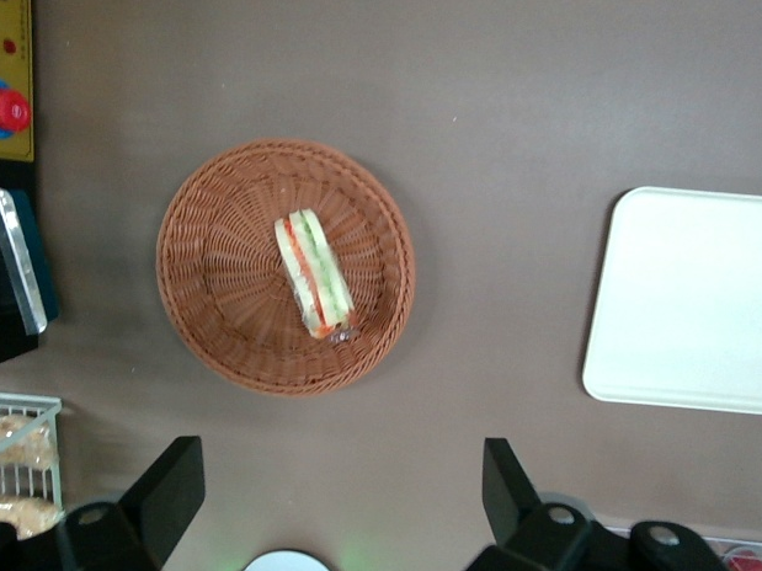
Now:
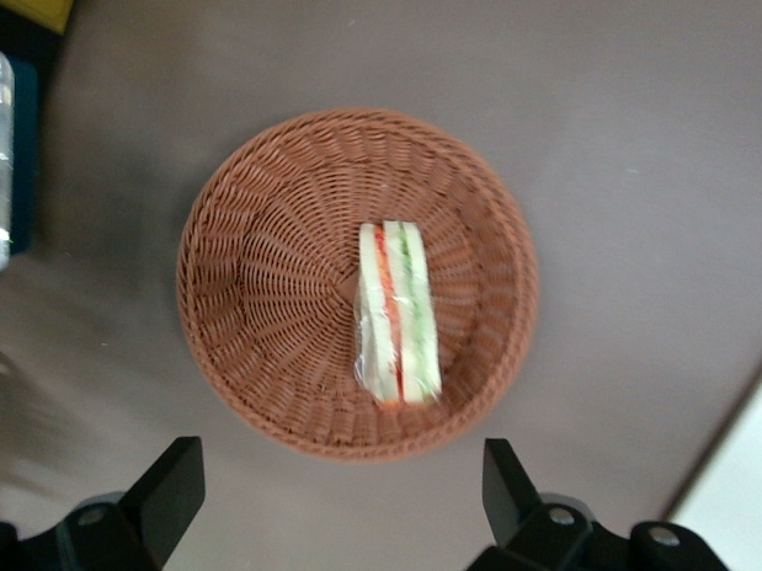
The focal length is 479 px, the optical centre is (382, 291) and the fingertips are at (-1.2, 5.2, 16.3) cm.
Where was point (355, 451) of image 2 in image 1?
[326, 383]
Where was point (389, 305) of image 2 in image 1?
[304, 268]
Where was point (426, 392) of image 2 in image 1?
[340, 316]
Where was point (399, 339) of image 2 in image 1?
[315, 288]
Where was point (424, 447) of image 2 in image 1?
[372, 364]
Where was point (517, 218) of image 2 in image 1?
[374, 181]
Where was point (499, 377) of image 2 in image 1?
[402, 295]
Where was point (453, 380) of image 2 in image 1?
[381, 311]
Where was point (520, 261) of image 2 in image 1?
[386, 210]
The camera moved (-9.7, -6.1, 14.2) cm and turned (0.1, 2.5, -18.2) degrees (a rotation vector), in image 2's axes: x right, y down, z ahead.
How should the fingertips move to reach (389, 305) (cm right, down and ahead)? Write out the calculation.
In image 1: (304, 268)
Lens distortion: small
Corrected for the turn = (304, 268) rotated by (-0.1, -2.5, 18.2) degrees = (294, 242)
Parallax in x = 294 - 389 = -95 px
Pixels from centre = 294 - 382 = -88 px
Depth = (focal length * move right - pixels from centre * move ahead) / parallax = (479 * (-9.7) - (-88) * 14.2) / (-95) = (-4646.3 - (-1249.6)) / (-95) = -3396.7 / (-95) = 35.8 cm
Right of the camera = (x - centre x) * depth / focal length = (389 - 382) * 35.8 / 479 = 0.5 cm
Down from the camera = (y - centre y) * depth / focal length = (305 - 291) * 35.8 / 479 = 1.0 cm
Offset = (right, down, depth) - fingertips = (0.5, 1.0, 35.8) - (-1.2, 5.2, 16.3) = (1.7, -4.2, 19.5) cm
Between the fingers? no
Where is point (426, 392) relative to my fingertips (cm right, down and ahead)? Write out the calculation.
In image 1: (340, 316)
Lens distortion: small
Corrected for the turn = (340, 316) rotated by (-0.1, -2.5, 18.2) degrees = (313, 299)
Parallax in x = 313 - 426 = -113 px
Pixels from centre = 313 - 382 = -69 px
Depth = (focal length * move right - pixels from centre * move ahead) / parallax = (479 * (-9.7) - (-69) * 14.2) / (-113) = (-4646.3 - (-979.8)) / (-113) = -3666.5 / (-113) = 32.4 cm
Right of the camera = (x - centre x) * depth / focal length = (426 - 382) * 32.4 / 479 = 3.0 cm
Down from the camera = (y - centre y) * depth / focal length = (392 - 291) * 32.4 / 479 = 6.8 cm
Offset = (right, down, depth) - fingertips = (3.0, 6.8, 32.4) - (-1.2, 5.2, 16.3) = (4.2, 1.6, 16.1) cm
Between the fingers? no
